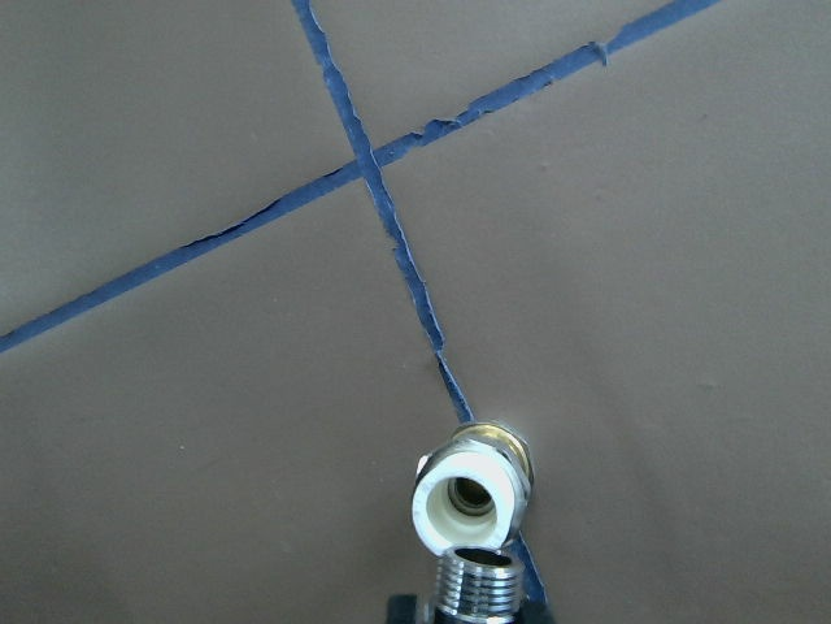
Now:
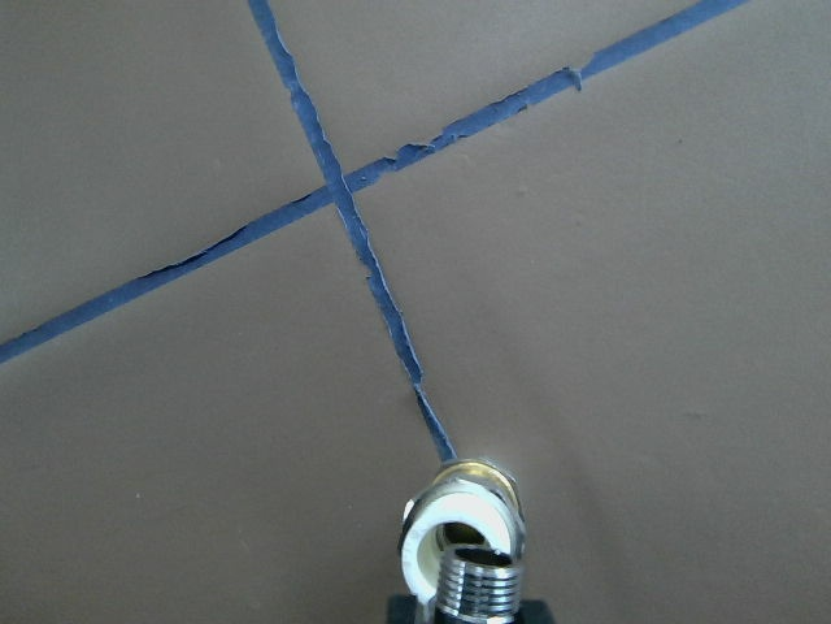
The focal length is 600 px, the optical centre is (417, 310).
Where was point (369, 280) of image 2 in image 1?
[395, 251]
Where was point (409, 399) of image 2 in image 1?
[431, 365]
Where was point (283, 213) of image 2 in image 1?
[315, 186]
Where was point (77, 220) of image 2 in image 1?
[126, 191]
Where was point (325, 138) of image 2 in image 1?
[355, 114]
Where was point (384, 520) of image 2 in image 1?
[406, 476]
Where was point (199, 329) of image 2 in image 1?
[237, 295]
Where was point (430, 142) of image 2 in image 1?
[456, 117]
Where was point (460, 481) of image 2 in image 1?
[471, 441]
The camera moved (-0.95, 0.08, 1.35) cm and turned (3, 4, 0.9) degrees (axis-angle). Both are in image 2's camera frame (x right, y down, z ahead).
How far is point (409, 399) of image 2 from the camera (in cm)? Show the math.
In image 1: (431, 365)
Lens distortion: small
With the camera's turn undone = (431, 365) rotated by (-3, -4, -0.9) degrees = (390, 397)
Shift in x = 390 - 409 = -19 px
Pixels from centre = 390 - 417 = -27 px
Depth = (focal length × move right - pixels from centre × move ahead) / shift = (600 × (-0.95) - (-27) × 1.35) / (-19) = (-570 - (-36.45)) / (-19) = -533.55 / (-19) = 28.1 cm
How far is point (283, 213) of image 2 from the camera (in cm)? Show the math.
In image 1: (315, 186)
Lens distortion: small
With the camera's turn undone = (315, 186) rotated by (-3, -4, -0.9) degrees = (271, 219)
Shift in x = 271 - 283 = -12 px
Pixels from centre = 271 - 417 = -146 px
Depth = (focal length × move right - pixels from centre × move ahead) / shift = (600 × (-0.95) - (-146) × 1.35) / (-12) = (-570 - (-197.1)) / (-12) = -372.9 / (-12) = 31.1 cm
